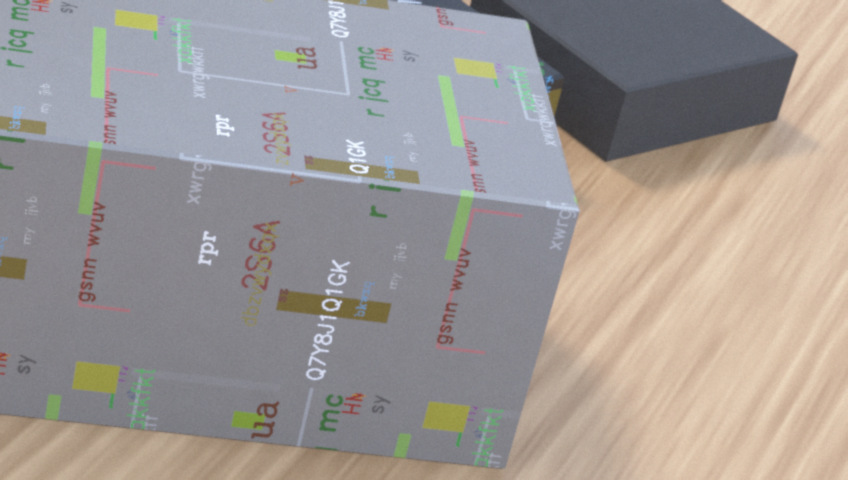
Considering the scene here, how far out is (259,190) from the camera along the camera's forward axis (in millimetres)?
439

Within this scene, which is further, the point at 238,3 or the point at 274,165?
the point at 238,3

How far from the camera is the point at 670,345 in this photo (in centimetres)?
53.2

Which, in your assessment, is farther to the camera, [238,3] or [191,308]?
[238,3]

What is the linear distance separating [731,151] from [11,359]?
227 millimetres

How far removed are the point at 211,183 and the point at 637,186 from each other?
0.577 feet

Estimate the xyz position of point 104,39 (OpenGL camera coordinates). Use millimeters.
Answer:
(-61, 38, -463)

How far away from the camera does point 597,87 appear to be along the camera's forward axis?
23.27 inches

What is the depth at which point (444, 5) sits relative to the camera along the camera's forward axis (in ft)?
1.934

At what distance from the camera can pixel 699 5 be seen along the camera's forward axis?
2.074 feet

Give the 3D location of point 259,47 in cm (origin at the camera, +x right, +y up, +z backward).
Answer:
(-3.2, 3.8, -47.4)

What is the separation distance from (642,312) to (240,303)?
12.1 centimetres

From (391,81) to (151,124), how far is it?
0.181 ft

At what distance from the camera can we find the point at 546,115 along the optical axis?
1.559 feet

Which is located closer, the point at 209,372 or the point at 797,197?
the point at 209,372

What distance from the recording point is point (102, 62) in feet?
1.495

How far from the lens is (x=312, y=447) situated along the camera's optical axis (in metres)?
0.473
